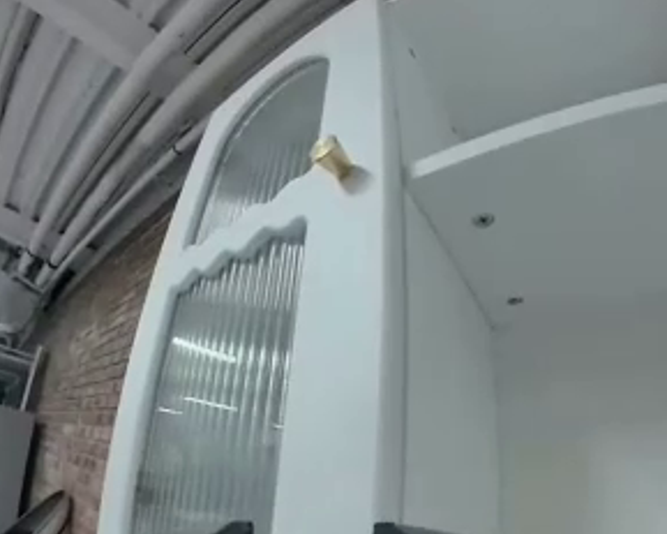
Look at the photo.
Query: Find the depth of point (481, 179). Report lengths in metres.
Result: 0.21 m.
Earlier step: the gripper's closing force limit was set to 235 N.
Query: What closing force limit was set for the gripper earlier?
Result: The gripper's closing force limit was set to 235 N.
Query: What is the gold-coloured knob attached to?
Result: The white cabinet door
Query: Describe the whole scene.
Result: A white cabinet with ribbed glass panels in its door is seen from a low angle, with the door open and a shelf visible inside. A small gold-coloured knob sticks out from the door. Behind it are a brick wall and a pale ceiling with pipes running along it.
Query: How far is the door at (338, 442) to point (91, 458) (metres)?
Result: 1.36 m.
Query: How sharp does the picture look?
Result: The picture is rather soft, with fine details slightly blurred.
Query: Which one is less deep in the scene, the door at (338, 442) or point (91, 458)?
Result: The door at (338, 442).
